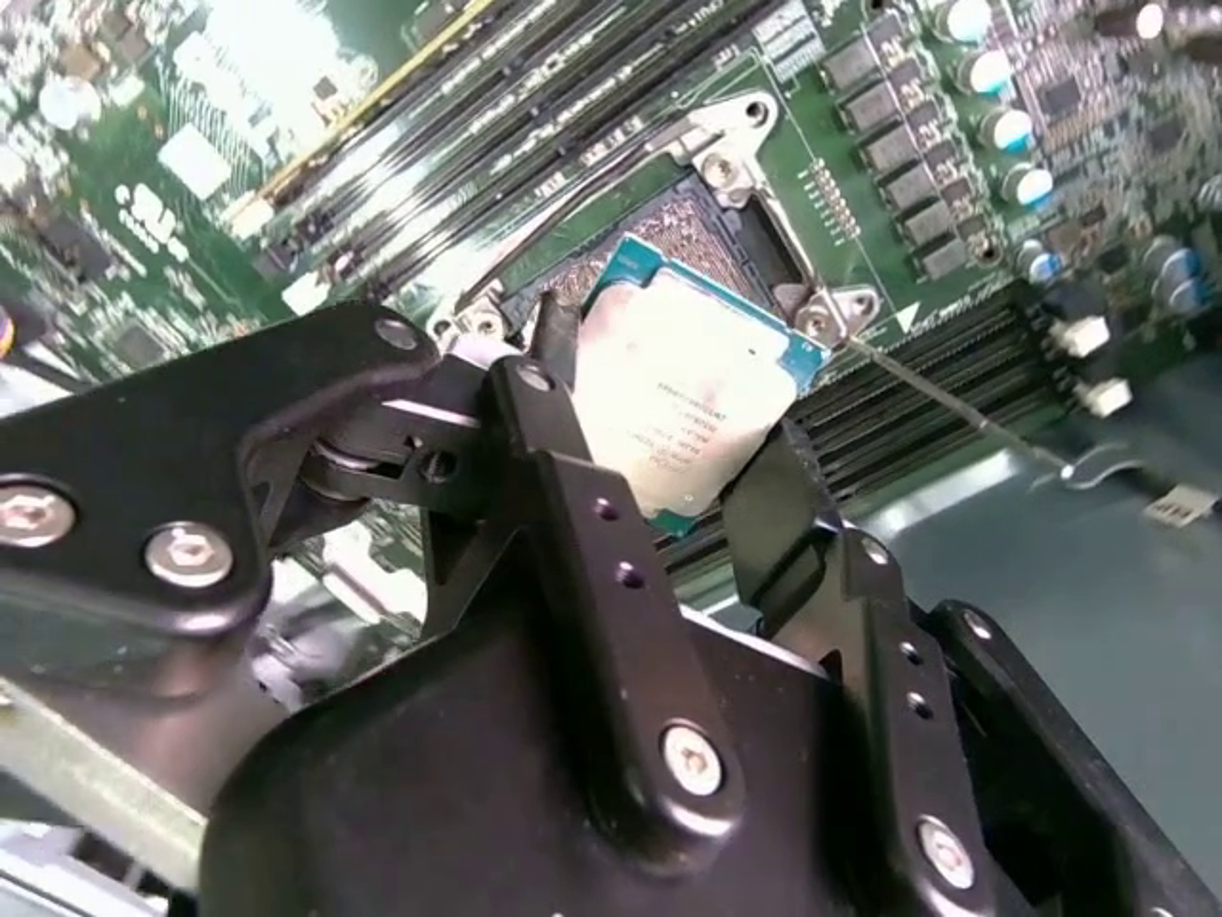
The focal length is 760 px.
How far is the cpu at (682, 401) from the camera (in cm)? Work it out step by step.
True size ≈ 4.4 cm
Edge pixels: (576, 337), (757, 447)
Apparent size = √((757 − 576)² + (447 − 337)²) = 212 px
Depth = focal length × true size ÷ apparent size = 760 × 4.4 ÷ 212 = 15.8 cm
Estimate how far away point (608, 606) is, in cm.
7.5
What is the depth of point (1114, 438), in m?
0.201
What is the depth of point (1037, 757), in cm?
9.8
